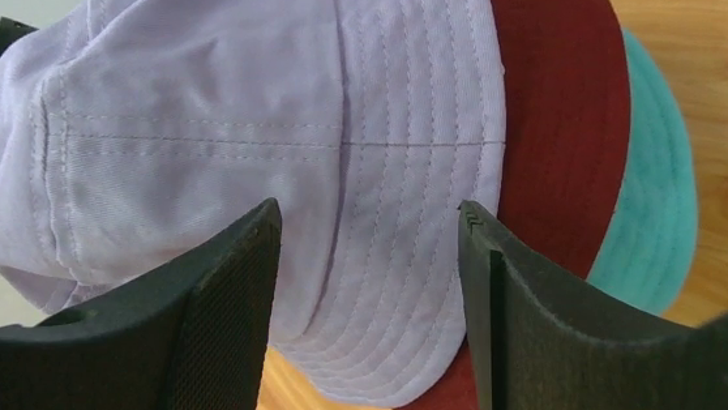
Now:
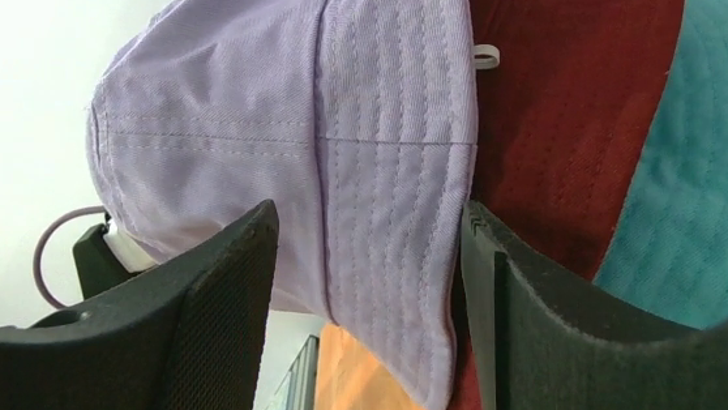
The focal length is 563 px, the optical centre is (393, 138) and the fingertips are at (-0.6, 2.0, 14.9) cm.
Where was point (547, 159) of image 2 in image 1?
[551, 159]
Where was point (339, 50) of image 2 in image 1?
[370, 60]
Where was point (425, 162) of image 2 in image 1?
[458, 161]
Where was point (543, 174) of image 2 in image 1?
[551, 171]
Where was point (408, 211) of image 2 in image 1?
[440, 208]
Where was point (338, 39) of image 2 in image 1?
[367, 50]
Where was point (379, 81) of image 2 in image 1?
[409, 89]
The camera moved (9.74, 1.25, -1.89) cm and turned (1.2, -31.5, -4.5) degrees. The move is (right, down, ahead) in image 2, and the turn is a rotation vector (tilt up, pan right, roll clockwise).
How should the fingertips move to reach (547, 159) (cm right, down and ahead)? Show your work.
Same point in image 1: (551, 159)
Lens distortion: small
Without the rotation = (551, 159) rotated by (-1.2, 31.5, 4.5) degrees = (996, 216)
Disparity in x = 996 - 547 = 449 px
Pixels from centre = 996 - 393 = 603 px
Depth = (focal length * move right - pixels from centre * move ahead) / disparity = (563 * 9.74 - 603 * (-1.89)) / 449 = (5483.62 - (-1139.67)) / 449 = 6623.29 / 449 = 14.8 cm
Right of the camera = (x - centre x) * depth / focal length = (547 - 393) * 14.8 / 563 = 4.0 cm
Down from the camera = (y - centre y) * depth / focal length = (159 - 138) * 14.8 / 563 = 0.6 cm
From the fingertips = (right, down, depth) - fingertips = (4.0, 0.6, 14.8) - (-0.6, 2.0, 14.9) = (4.6, -1.4, -0.1) cm
Would the fingertips close on that exact spot? maybe
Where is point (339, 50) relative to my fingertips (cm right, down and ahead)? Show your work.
Same point in image 1: (370, 60)
Lens distortion: small
Without the rotation = (370, 60) rotated by (-1.2, 31.5, 4.5) degrees = (714, 74)
Disparity in x = 714 - 339 = 375 px
Pixels from centre = 714 - 393 = 321 px
Depth = (focal length * move right - pixels from centre * move ahead) / disparity = (563 * 9.74 - 321 * (-1.89)) / 375 = (5483.62 - (-606.69)) / 375 = 6090.31 / 375 = 16.2 cm
Right of the camera = (x - centre x) * depth / focal length = (339 - 393) * 16.2 / 563 = -1.6 cm
Down from the camera = (y - centre y) * depth / focal length = (50 - 138) * 16.2 / 563 = -2.5 cm
From the fingertips = (right, down, depth) - fingertips = (-1.6, -2.5, 16.2) - (-0.6, 2.0, 14.9) = (-1.0, -4.5, 1.3) cm
Would the fingertips close on that exact spot? no
